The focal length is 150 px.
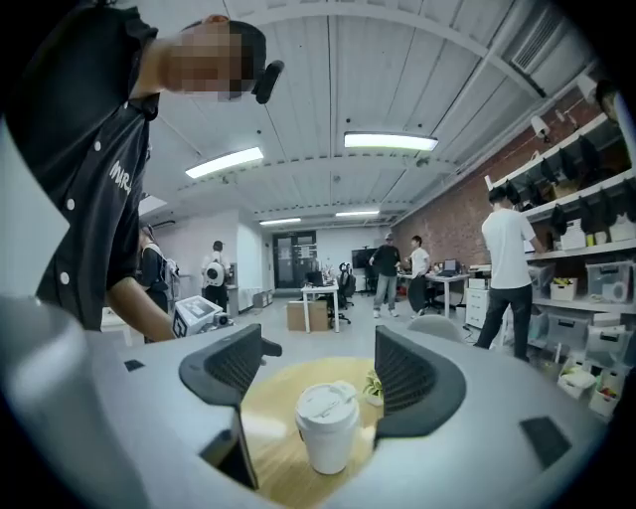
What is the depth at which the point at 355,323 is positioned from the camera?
8.960 ft

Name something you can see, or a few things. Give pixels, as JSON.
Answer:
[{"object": "white lid", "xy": [325, 406]}]

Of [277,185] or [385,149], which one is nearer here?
[385,149]

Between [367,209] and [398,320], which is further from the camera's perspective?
[367,209]

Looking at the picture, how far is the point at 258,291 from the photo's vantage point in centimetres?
463.1

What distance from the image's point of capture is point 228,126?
1467 millimetres

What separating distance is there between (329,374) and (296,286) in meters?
5.162

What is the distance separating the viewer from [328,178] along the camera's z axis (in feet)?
9.806

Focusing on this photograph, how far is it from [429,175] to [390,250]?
6.347 ft

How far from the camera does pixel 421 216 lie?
11.769 feet

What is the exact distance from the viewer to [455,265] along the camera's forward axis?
2.210m

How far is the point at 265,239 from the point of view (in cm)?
551.8

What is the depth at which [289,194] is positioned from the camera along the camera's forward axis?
11.786 ft

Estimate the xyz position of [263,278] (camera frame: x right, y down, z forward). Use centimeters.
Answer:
(-185.5, 94.9, 517.9)

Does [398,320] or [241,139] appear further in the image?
[398,320]

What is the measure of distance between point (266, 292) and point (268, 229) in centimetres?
238.7

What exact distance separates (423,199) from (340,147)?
284.3 centimetres

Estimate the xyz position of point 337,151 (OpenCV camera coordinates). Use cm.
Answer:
(35.4, -164.9, 218.5)
